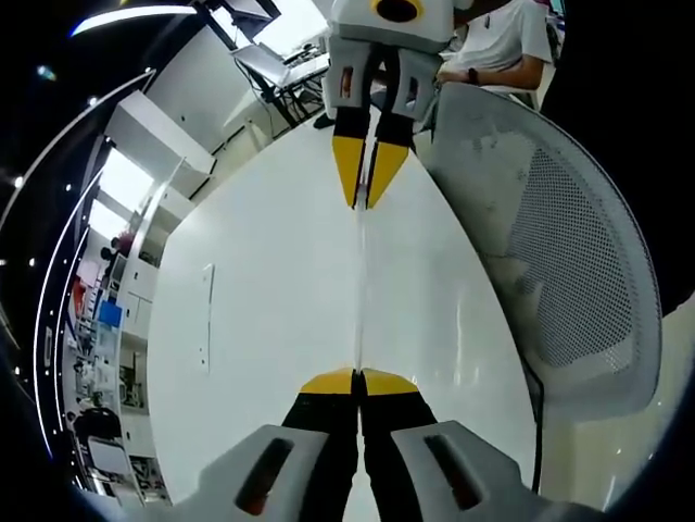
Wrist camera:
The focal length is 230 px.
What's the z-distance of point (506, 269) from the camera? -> About 25.6 centimeters from the camera.
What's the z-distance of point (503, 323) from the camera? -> About 23.1 centimeters from the camera.
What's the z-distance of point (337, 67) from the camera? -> About 12.2 centimeters from the camera.
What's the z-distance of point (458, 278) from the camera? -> About 28.0 centimeters from the camera.
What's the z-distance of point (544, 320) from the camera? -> About 19.4 centimeters from the camera.
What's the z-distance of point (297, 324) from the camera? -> About 36.2 centimeters from the camera.
